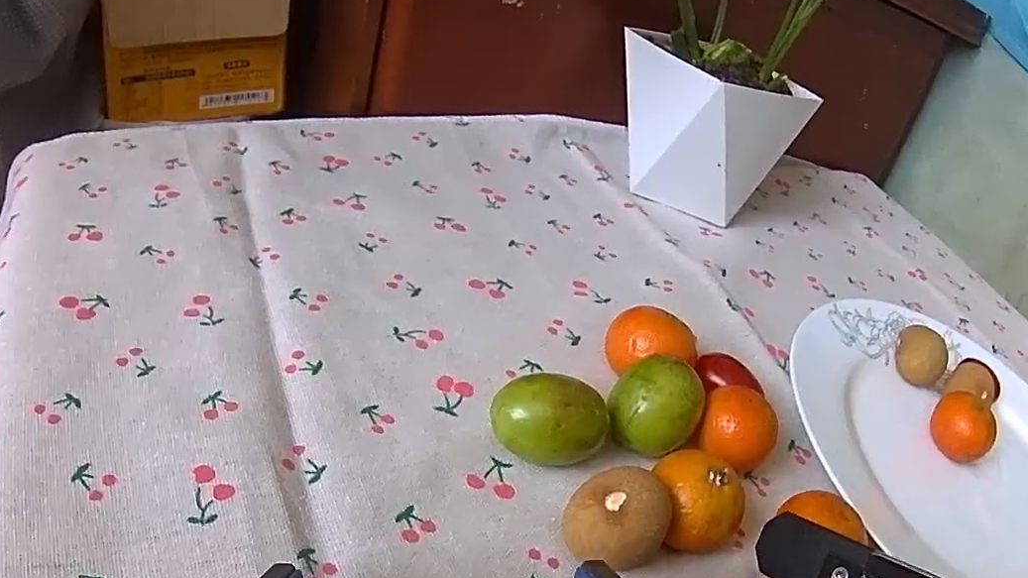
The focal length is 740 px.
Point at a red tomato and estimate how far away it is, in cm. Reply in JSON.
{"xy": [730, 373], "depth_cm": 25.1}
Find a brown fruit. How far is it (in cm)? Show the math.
Location: (618, 517)
Opposite edges: (566, 503), (668, 528)
Size in the image = sqrt((668 - 566)^2 + (528 - 503)^2) = 105 px
Physical size ≈ 2.8 cm
Distance from the camera = focal length * physical size / size in the image = 740 * 2.8 / 105 = 19.7 cm
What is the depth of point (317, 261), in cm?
27.6
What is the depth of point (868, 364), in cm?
29.5
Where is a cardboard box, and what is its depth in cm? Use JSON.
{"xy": [194, 4], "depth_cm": 40.4}
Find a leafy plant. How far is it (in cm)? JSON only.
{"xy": [720, 133], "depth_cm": 33.4}
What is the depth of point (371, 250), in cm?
28.9
